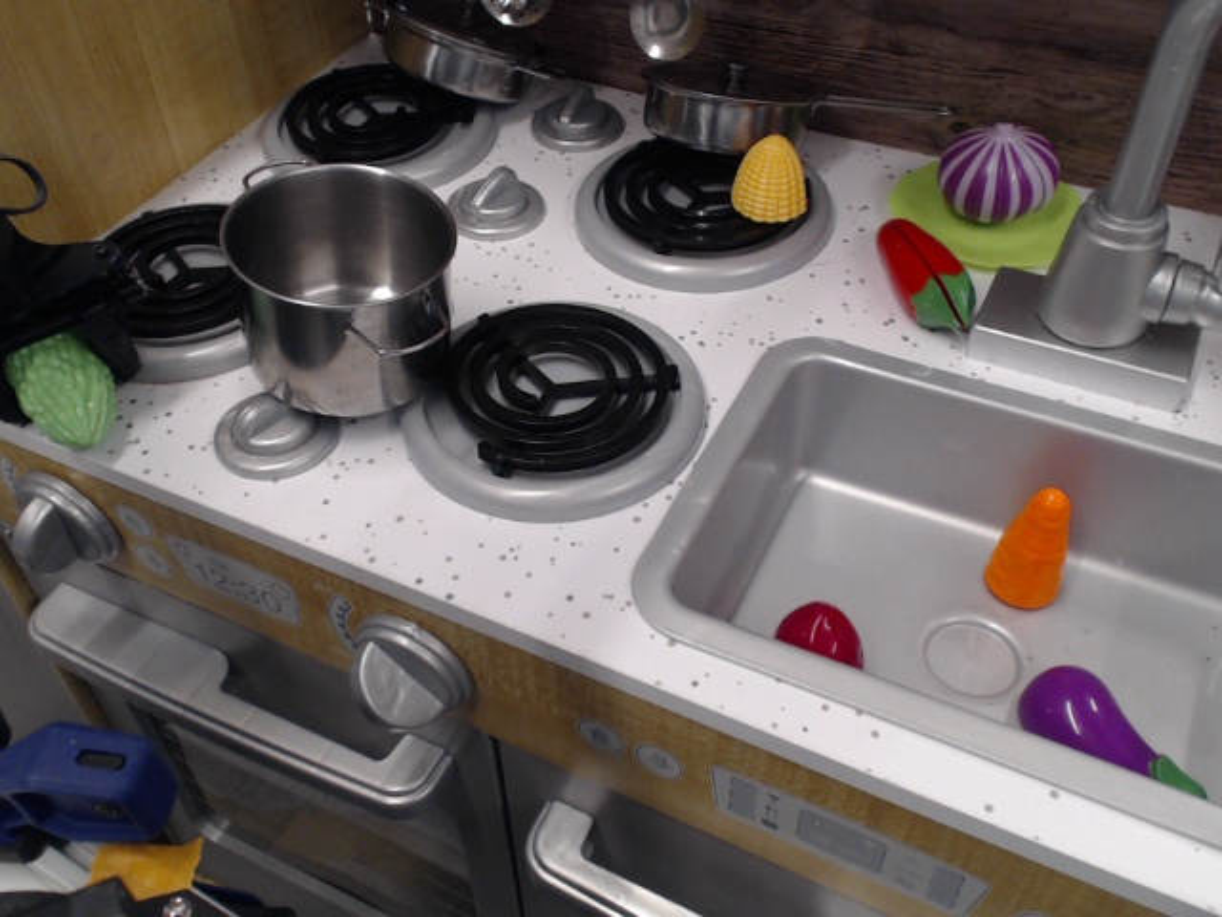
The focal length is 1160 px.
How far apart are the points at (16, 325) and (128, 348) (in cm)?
4.4
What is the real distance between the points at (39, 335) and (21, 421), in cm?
4.9
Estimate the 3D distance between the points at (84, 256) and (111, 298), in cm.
2.1
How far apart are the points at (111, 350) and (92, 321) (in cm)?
2.1
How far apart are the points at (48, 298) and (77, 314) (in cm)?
1.7
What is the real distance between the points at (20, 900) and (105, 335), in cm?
28.6
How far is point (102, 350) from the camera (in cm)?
49.6
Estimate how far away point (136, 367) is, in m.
0.515
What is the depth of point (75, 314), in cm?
48.3
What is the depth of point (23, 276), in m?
0.471
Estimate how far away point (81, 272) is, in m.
0.470
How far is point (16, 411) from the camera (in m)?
0.512
